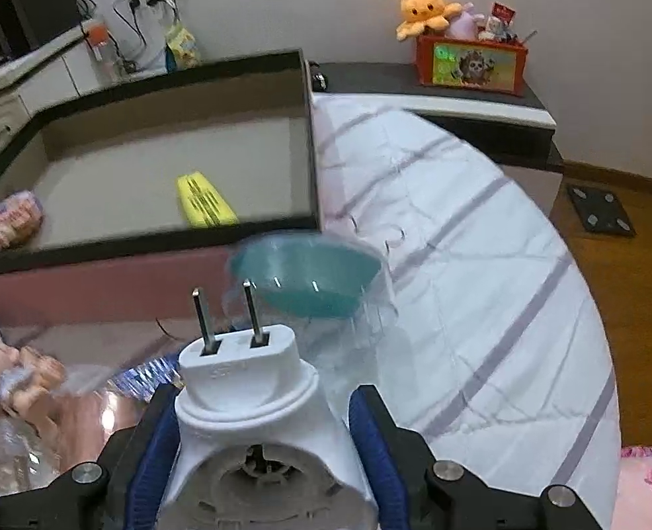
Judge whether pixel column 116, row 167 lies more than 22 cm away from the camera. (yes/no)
Yes.
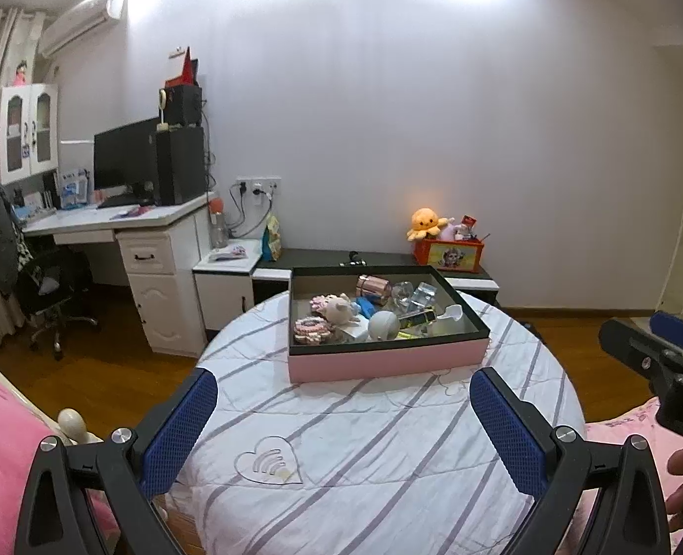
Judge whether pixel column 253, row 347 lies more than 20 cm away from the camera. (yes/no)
Yes.
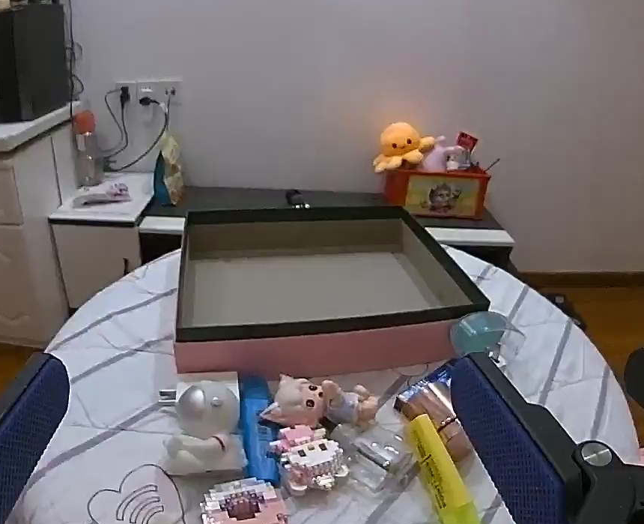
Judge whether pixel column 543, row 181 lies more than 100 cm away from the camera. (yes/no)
Yes.
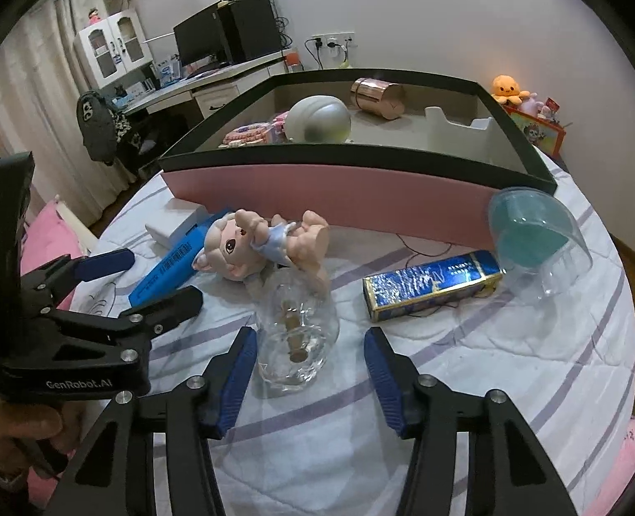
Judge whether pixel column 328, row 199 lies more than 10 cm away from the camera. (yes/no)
Yes.
